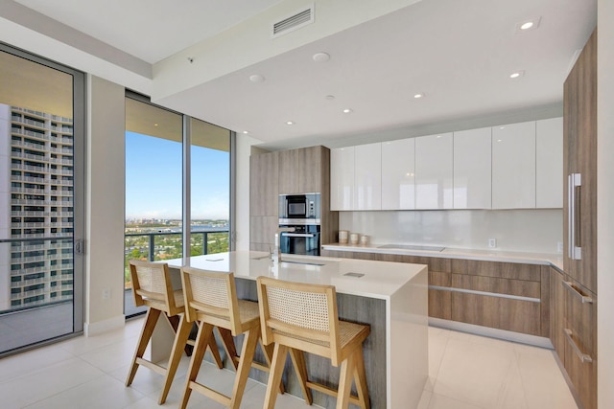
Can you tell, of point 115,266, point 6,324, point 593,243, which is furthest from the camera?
point 115,266

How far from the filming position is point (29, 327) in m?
2.85

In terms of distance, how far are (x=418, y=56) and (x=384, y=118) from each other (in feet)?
4.79

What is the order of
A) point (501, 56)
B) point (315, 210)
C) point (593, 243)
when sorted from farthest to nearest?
point (315, 210) → point (501, 56) → point (593, 243)

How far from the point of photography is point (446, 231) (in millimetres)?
3887

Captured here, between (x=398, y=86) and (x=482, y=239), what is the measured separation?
7.42 ft

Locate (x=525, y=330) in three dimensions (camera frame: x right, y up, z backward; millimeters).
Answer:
(2188, -1269, -2924)

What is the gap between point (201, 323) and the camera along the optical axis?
78.1 inches

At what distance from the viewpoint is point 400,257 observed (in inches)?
142

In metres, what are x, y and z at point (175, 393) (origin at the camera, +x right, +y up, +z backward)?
(-0.95, -1.36, -2.10)

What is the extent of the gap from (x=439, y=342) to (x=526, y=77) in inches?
102

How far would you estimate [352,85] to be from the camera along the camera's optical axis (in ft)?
8.77

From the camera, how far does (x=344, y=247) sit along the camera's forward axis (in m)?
4.02

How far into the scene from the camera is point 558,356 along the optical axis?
2494mm

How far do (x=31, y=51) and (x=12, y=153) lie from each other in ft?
3.13

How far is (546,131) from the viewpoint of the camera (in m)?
3.07

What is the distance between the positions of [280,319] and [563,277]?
2.20 meters

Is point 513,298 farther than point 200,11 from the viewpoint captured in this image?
Yes

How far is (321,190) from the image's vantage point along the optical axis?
4.32 m

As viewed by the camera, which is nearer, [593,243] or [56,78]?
[593,243]

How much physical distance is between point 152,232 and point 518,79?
4.42 m

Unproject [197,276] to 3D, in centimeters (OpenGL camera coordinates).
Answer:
(-70, -46, -185)

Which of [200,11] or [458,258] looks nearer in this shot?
[200,11]
